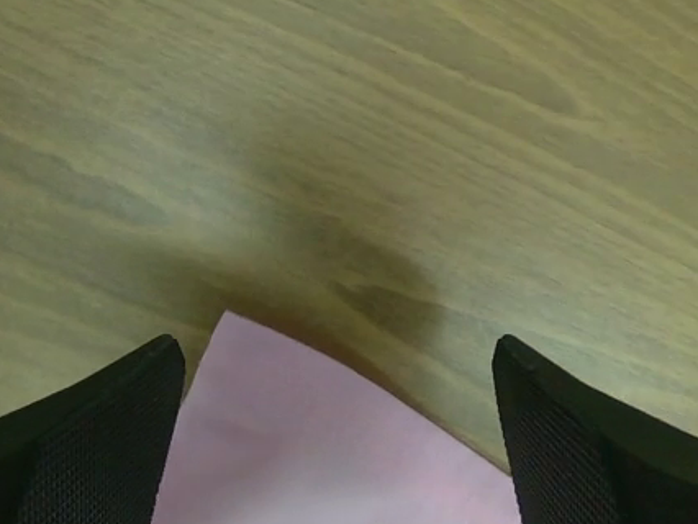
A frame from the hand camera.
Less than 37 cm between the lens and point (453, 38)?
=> yes
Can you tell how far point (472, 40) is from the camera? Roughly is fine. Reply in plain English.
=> The distance from the camera to point (472, 40) is 17 cm.
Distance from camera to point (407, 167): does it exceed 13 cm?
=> yes
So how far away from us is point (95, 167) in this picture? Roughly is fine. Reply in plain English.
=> Point (95, 167) is at a depth of 17 cm.
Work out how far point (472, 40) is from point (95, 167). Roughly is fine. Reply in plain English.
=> Between point (472, 40) and point (95, 167), the distance is 10 cm.
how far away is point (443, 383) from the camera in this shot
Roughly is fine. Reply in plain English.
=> Seen from the camera, point (443, 383) lies at a depth of 18 cm.
